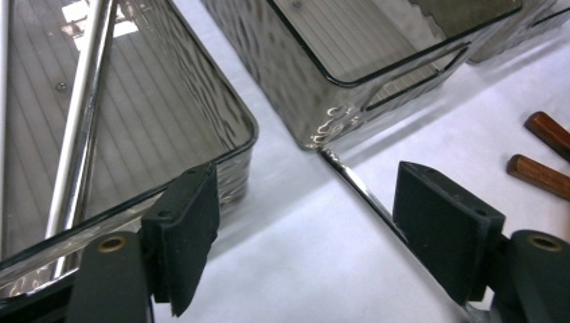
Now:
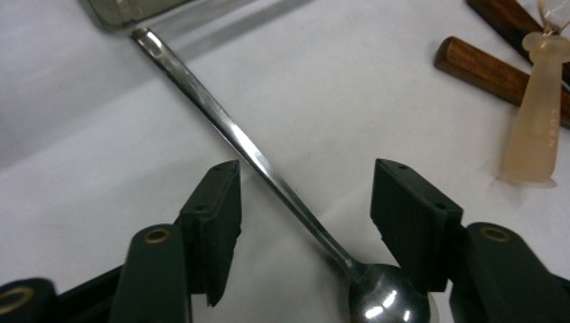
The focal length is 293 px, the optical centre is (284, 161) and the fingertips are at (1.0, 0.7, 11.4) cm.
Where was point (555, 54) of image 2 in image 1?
out of view
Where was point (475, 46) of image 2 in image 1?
[537, 161]
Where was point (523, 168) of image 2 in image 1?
out of view
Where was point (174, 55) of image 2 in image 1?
[343, 164]
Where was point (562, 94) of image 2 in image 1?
out of view
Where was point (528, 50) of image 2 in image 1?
out of view
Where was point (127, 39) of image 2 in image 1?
[316, 154]
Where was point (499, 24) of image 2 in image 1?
[553, 145]
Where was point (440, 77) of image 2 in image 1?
[512, 181]
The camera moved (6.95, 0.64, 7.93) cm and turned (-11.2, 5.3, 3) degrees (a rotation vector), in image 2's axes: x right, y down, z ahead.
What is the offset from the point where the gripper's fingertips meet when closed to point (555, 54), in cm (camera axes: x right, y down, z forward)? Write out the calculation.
In image 1: out of view, so can't triangulate
Depth ≈ 14.7 cm
Right of the camera = (x - centre x) · depth / focal length = (555 - 284) · 14.7 / 293 = 13.6 cm
Down from the camera = (y - centre y) · depth / focal length = (54 - 161) · 14.7 / 293 = -5.4 cm
Offset = (right, down, depth) - fingertips = (13.6, -5.4, 14.7) - (1.0, 0.7, 11.4) = (12.6, -6.1, 3.3) cm
Is that point where the fingertips would close? no
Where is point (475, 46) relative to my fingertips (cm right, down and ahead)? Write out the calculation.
In image 1: (537, 161)
Lens distortion: small
Corrected for the turn = (537, 161) rotated by (11.2, -5.3, -3) degrees = (496, 93)
Shift in y = 93 - 46 = 47 px
Pixels from centre = 93 - 161 = -68 px
Depth = (focal length · move down - pixels from centre · move ahead) / shift = (293 · 0.64 - (-68) · 7.93) / 47 = (187.52 - (-539.24)) / 47 = 726.76 / 47 = 15.5 cm
Right of the camera ≈ 10.2 cm
Down from the camera ≈ -6.2 cm
Offset = (right, down, depth) - fingertips = (10.2, -6.2, 15.5) - (1.0, 0.7, 11.4) = (9.2, -6.9, 4.1) cm
Is that point where the fingertips would close? no
